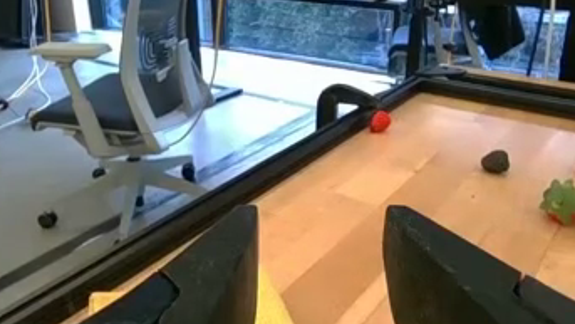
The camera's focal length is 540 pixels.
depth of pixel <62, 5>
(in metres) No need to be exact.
4.31

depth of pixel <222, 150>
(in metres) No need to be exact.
2.77

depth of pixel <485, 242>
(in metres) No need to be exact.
0.45

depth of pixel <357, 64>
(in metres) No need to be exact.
3.81

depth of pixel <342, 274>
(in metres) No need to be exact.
0.42

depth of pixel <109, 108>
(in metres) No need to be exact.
1.79

